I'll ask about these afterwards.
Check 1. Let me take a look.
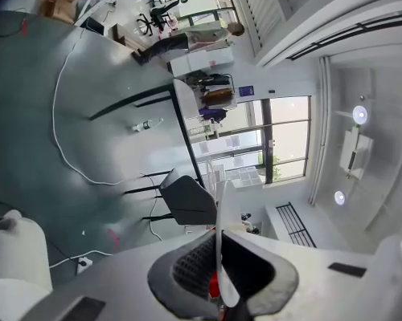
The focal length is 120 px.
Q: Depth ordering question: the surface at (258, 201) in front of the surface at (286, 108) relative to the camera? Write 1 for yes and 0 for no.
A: 0
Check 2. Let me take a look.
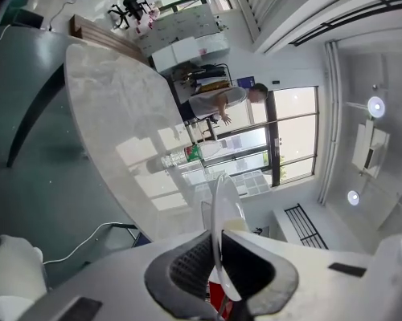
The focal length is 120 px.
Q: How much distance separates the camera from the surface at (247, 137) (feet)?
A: 12.2 feet
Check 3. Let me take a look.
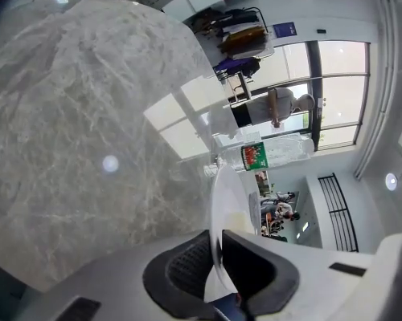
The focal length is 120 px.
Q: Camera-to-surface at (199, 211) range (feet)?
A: 0.7 feet
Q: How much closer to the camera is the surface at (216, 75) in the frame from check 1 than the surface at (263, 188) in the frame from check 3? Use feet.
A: 2.2 feet
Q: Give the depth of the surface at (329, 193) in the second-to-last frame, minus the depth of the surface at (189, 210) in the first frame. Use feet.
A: 8.7 feet
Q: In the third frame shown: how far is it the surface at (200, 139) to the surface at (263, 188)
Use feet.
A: 14.2 feet
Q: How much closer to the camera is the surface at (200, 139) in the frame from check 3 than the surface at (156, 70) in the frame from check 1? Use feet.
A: 6.1 feet
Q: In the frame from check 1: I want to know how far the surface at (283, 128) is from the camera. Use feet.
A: 13.1 feet
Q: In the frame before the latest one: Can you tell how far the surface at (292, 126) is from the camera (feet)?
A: 11.2 feet
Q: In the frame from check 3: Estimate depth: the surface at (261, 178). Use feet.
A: 12.4 feet
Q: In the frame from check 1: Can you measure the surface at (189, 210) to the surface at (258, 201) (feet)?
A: 17.1 feet
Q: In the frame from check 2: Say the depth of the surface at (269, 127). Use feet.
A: 11.3 feet
